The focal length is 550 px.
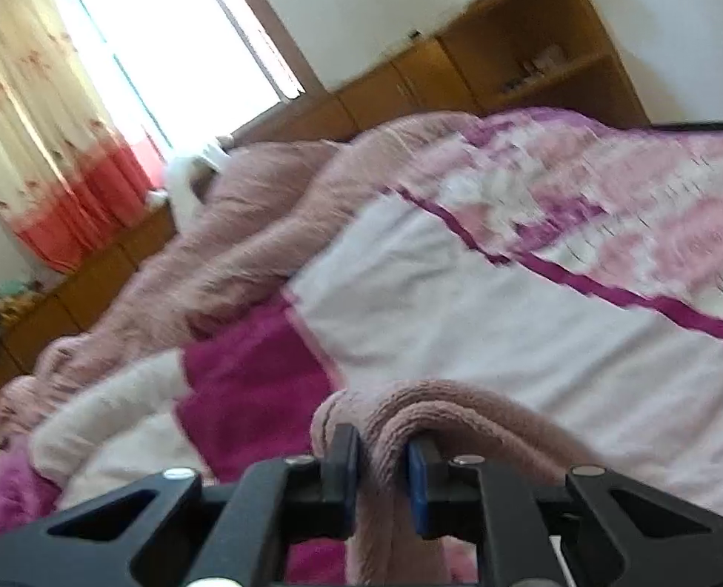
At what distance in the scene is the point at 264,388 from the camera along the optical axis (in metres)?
0.554

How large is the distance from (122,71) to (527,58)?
1.975m

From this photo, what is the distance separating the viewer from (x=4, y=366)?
2160 millimetres

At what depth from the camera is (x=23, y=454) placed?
68.2 centimetres

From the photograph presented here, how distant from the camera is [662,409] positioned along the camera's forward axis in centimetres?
26.5

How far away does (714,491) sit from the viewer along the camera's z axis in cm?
20.9

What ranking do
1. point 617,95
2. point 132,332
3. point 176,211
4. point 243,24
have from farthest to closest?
point 243,24
point 176,211
point 617,95
point 132,332

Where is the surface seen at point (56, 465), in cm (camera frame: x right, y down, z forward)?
(-42.6, 23.8, 65.7)

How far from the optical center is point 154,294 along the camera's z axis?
3.424ft

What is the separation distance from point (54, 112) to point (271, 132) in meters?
1.078

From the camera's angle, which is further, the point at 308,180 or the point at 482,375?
the point at 308,180

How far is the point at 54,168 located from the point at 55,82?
1.381 ft

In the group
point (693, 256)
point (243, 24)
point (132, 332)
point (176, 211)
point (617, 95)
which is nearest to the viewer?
point (693, 256)

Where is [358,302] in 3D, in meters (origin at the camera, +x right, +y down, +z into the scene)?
(-0.003, 0.009, 0.567)

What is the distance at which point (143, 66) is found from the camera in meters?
2.527

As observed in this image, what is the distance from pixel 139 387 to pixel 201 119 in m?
2.289

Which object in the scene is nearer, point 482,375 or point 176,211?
point 482,375

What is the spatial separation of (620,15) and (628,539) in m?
1.968

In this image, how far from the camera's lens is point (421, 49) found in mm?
2073

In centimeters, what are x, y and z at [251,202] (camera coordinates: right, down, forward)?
(-21.4, -17.7, 104.9)

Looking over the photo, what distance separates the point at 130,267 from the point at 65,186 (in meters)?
0.573

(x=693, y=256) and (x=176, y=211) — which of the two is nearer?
(x=693, y=256)

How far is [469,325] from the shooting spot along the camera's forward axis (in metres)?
0.457
